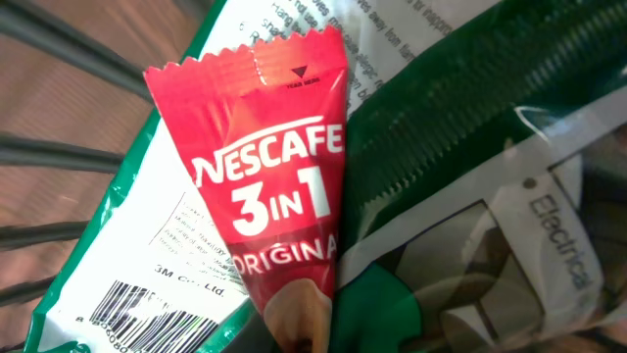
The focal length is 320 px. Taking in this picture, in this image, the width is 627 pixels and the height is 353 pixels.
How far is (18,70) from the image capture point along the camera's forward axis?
284mm

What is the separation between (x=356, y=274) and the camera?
0.253 ft

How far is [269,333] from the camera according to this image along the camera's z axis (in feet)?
0.199

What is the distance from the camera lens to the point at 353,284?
7.6cm

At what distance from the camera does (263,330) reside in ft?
0.200

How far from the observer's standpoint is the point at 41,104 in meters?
0.285

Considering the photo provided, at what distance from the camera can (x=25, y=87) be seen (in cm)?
28.5

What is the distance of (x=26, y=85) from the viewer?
0.285 m

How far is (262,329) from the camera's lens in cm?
6.1
